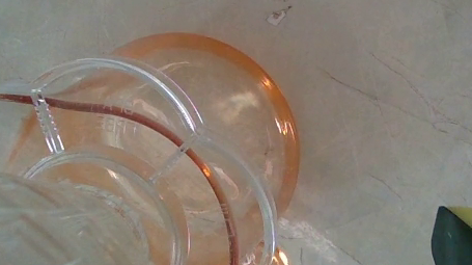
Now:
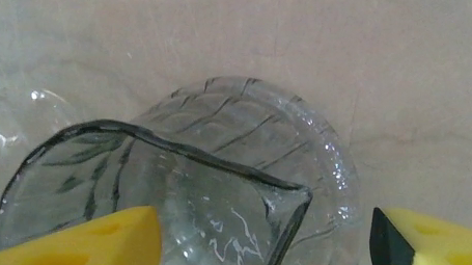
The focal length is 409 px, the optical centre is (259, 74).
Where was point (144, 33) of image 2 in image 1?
out of view
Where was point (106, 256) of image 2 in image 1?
on the gripper
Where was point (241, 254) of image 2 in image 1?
out of view
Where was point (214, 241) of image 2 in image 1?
out of view
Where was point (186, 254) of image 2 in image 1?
out of view
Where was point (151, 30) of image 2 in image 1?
out of view
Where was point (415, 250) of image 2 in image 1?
on the gripper
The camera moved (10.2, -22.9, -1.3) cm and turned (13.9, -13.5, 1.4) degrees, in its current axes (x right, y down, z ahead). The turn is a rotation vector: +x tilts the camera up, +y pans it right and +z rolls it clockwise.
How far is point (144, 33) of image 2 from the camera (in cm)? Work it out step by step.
Match in image 1: out of view, so can't triangulate
Depth ≈ 21.4 cm
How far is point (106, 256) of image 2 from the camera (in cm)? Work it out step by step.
Match in image 1: it moves with the camera, so can't triangulate
Depth ≈ 6.8 cm
